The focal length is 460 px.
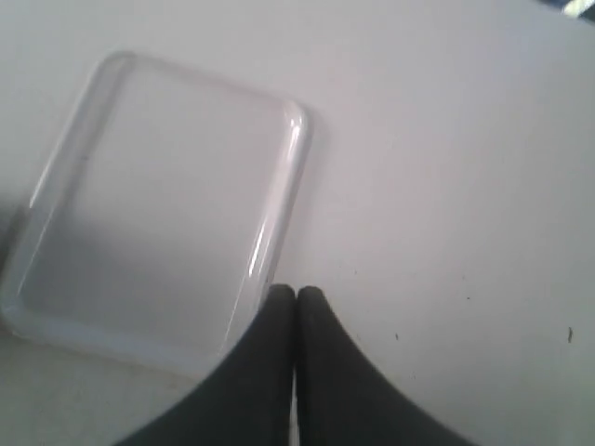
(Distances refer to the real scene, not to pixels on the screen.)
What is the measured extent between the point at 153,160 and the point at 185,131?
38 millimetres

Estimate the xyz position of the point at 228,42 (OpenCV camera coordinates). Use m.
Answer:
(-0.065, -0.151, 0.436)

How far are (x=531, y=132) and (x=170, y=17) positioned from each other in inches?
14.51

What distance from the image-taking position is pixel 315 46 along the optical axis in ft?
1.473

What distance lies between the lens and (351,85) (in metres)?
0.444

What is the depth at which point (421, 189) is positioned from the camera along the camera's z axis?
42.7 cm

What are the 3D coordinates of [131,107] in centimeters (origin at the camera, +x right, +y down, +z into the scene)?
(-14.5, -8.3, 40.5)

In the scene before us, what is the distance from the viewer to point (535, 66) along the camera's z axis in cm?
48.3

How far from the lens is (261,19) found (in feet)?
1.470

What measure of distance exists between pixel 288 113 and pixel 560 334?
12.43 inches

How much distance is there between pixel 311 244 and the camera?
15.68 inches

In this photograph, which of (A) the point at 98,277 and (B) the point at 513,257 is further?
(B) the point at 513,257

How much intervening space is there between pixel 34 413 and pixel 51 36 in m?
0.310

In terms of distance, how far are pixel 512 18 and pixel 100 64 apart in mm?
420

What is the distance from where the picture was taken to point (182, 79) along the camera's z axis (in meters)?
0.419

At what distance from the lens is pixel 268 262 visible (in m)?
0.390

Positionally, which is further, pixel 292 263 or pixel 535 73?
pixel 535 73

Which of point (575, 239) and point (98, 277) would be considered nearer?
point (98, 277)

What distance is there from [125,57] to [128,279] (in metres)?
0.199

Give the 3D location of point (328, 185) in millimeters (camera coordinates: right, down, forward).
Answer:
(29, -15, 414)

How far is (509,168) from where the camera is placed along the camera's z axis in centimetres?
44.7
